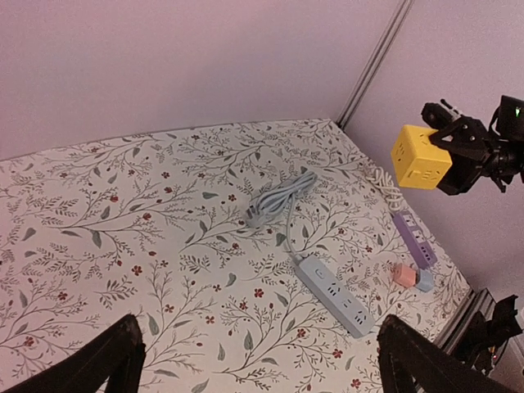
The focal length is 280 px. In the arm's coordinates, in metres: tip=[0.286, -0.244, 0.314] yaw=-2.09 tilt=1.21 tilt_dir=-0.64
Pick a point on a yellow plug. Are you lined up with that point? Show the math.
Yellow plug: pixel (420, 156)
Where the gripper would land, going straight down: (188, 382)
Offset right in the picture ~ 0.204 m
Offset up in the picture ~ 0.206 m
Picture right, in the arm's axes = (cos(yaw), sin(yaw)) = (cos(-2.09), sin(-2.09)) = (-0.496, -0.868)
Picture up, in the arm's axes = (-sin(yaw), cos(yaw)) = (0.868, -0.496)
Move = offset right * picture right + offset up * picture up = 0.204 * (-0.496, -0.868) + 0.206 * (0.868, -0.496) = (0.078, -0.279) m
Goal = tip + move = (0.286, -0.244) + (0.078, -0.279) = (0.364, -0.523) m
Length of the move = sqrt(0.078**2 + (-0.279)**2) = 0.290 m
Lined up (within 0.02 m)? 0.290 >= 0.02, so no
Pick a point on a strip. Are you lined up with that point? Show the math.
Strip: pixel (333, 292)
Where the gripper would land, going straight down: (188, 382)
Offset right in the picture ~ 0.222 m
Offset up in the picture ~ 0.157 m
Picture right, in the arm's axes = (cos(yaw), sin(yaw)) = (cos(-2.09), sin(-2.09)) = (-0.496, -0.868)
Picture up, in the arm's axes = (-sin(yaw), cos(yaw)) = (0.868, -0.496)
Move = offset right * picture right + offset up * picture up = 0.222 * (-0.496, -0.868) + 0.157 * (0.868, -0.496) = (0.026, -0.271) m
Goal = tip + move = (0.286, -0.244) + (0.026, -0.271) = (0.312, -0.515) m
Length of the move = sqrt(0.026**2 + (-0.271)**2) = 0.272 m
Lined up (within 0.02 m)? 0.272 >= 0.02, so no
